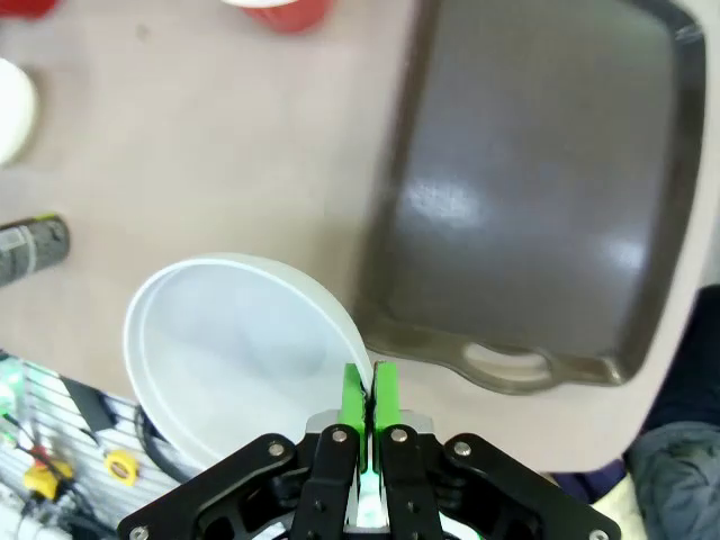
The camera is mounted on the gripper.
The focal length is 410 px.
Prompt: Depth estimate for the greyish bowl at <230, 343>, please. I need it in cm.
Response: 18.3

Prompt: Is it the case that the surface at <646, 358> is closer to the camera than the surface at <284, 485>? (yes/no)
Response: No

Prompt: What's the depth of the surface at <207, 72> in this frame? I need it in cm.
Response: 28.5

Prompt: Note to self: check how much farther the surface at <63, 349> is from the camera than the surface at <324, 505>. I need it in cm.
Response: 26.4

Prompt: camera to the surface at <215, 288> distance pls
I need it in cm.
Response: 16.8

